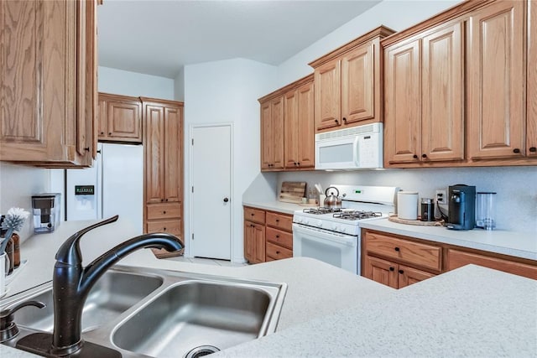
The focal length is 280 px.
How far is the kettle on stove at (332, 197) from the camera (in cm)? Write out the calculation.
Edge pixels: (332, 185), (332, 208)
Real size ≈ 24.9 cm
Size in pixels = 208 - 185 = 23 px
Distance from the camera = focal length * real size / size in pixels = 280 * 24.9 / 23 = 303.1 cm
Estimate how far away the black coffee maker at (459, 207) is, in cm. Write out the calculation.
Edge pixels: (461, 184), (460, 230)
Real size ≈ 31.0 cm
Size in pixels = sqrt((461 - 460)^2 + (230 - 184)^2) = 46 px
Distance from the camera = focal length * real size / size in pixels = 280 * 31.0 / 46 = 188.7 cm
